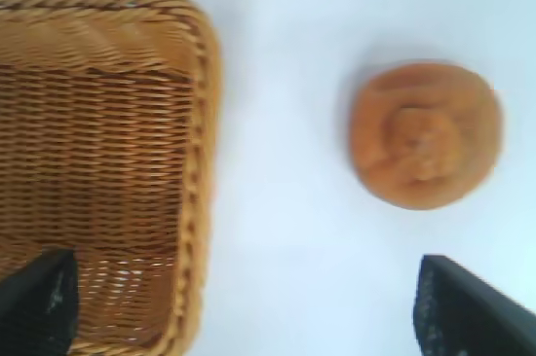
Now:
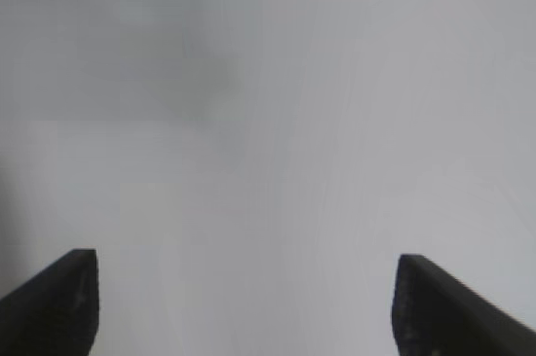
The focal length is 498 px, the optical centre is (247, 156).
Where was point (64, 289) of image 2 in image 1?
on the gripper
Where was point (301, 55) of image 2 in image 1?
out of view
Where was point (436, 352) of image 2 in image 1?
on the gripper
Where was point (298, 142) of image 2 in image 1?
out of view
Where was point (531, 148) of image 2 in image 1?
out of view
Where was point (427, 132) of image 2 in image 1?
out of view
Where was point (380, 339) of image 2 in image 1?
out of view
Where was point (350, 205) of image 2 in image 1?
out of view
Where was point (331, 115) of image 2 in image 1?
out of view
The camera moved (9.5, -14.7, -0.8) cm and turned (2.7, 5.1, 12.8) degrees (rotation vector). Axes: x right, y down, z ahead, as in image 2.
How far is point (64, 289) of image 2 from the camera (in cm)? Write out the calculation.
In image 1: it moves with the camera, so can't triangulate
Depth by eye ≈ 9.9 cm
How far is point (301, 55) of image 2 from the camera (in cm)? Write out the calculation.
In image 1: out of view, so can't triangulate
Depth by eye ≈ 32.0 cm
